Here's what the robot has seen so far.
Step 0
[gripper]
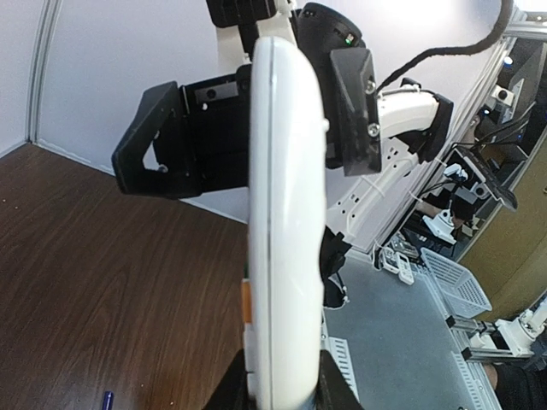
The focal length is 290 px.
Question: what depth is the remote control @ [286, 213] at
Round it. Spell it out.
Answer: Six centimetres

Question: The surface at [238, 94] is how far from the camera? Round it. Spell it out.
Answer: Fifteen centimetres

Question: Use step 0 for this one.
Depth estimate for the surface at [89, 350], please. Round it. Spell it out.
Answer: Twenty-eight centimetres

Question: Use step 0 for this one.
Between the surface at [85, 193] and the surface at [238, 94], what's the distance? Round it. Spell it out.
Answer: Fifty-one centimetres

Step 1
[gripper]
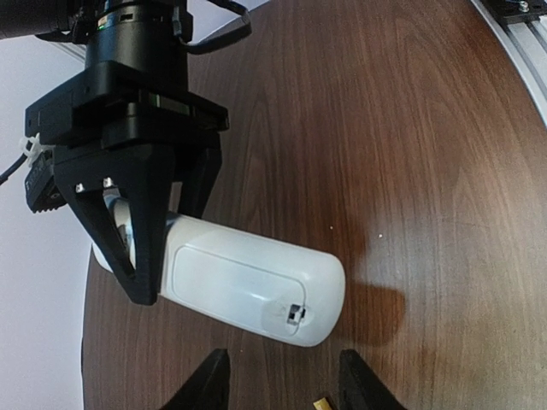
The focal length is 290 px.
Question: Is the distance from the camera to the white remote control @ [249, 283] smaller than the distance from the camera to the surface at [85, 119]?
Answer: No

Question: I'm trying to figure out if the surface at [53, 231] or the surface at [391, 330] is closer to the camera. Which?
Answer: The surface at [391, 330]

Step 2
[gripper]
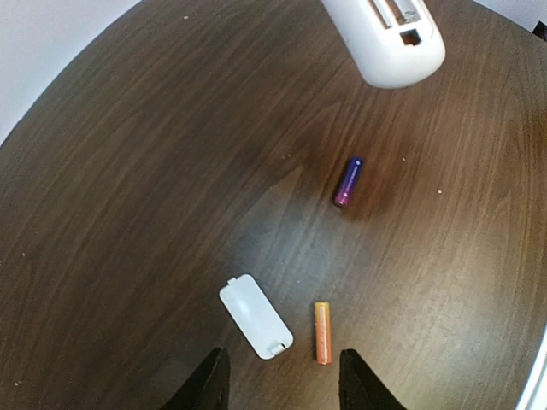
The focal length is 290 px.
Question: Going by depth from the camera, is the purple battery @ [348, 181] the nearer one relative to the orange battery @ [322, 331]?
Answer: No

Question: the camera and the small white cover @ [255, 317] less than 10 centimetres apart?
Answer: No

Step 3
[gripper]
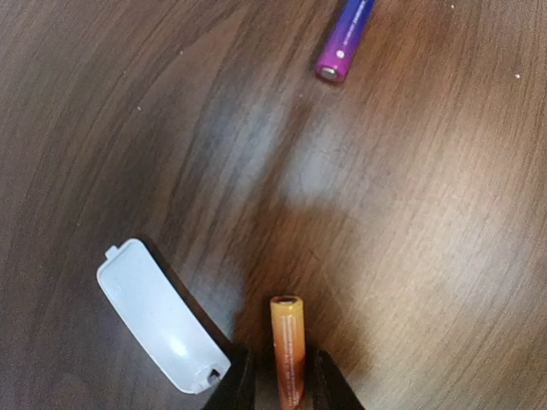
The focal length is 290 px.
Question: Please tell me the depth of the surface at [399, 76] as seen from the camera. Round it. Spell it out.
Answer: Nine centimetres

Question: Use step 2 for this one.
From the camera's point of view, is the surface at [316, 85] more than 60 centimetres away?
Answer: No

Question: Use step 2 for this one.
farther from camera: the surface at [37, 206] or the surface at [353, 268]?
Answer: The surface at [37, 206]

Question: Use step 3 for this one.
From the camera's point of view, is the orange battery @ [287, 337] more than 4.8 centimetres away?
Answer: Yes

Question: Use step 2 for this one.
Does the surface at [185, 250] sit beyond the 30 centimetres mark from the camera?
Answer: No

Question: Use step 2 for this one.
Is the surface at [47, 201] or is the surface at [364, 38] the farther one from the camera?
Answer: The surface at [47, 201]

